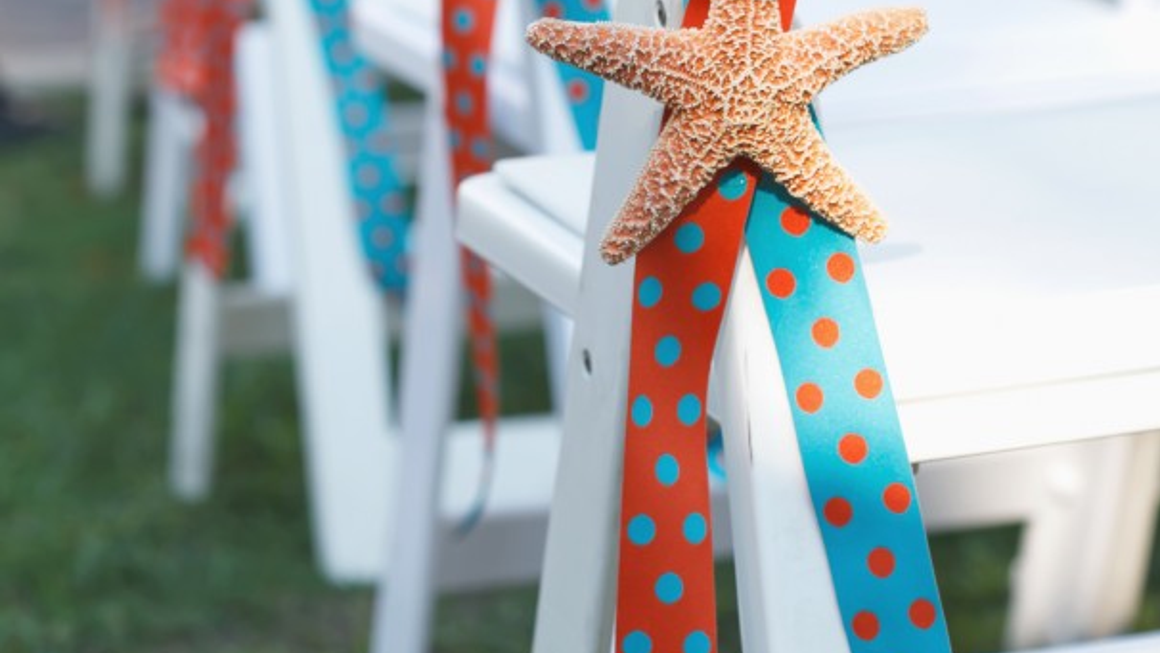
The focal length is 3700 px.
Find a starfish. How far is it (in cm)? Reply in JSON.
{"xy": [734, 85], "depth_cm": 141.0}
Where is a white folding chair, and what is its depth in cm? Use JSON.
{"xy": [290, 117], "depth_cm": 270.5}
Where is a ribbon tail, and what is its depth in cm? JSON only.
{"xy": [873, 537], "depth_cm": 142.4}
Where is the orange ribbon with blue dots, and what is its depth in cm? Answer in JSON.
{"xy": [801, 328], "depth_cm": 141.8}
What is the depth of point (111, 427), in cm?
304.8
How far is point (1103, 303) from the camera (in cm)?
141.8
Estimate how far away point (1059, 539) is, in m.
2.247
